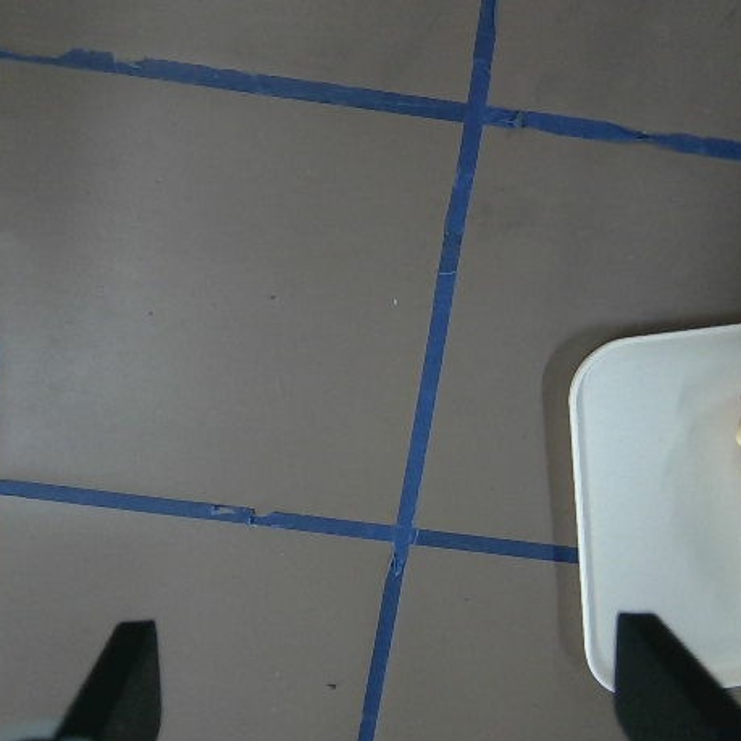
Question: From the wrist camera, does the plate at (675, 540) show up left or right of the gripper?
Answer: Right

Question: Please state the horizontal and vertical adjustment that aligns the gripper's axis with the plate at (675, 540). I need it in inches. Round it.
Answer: Right by 8in / down by 3in

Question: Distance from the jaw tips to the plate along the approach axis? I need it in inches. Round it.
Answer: 11in

